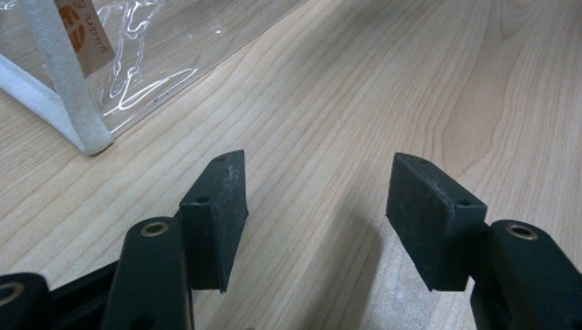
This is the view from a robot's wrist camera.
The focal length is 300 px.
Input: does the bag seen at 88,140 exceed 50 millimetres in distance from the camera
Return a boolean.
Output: True
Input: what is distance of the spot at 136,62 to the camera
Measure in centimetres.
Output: 14.3 centimetres.
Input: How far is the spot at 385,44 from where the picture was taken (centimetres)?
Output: 17.1 centimetres.
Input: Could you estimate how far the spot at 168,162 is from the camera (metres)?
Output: 0.117 metres.
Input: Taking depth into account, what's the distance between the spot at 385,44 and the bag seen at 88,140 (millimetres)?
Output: 155 millimetres.
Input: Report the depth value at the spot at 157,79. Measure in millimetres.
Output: 139 millimetres.
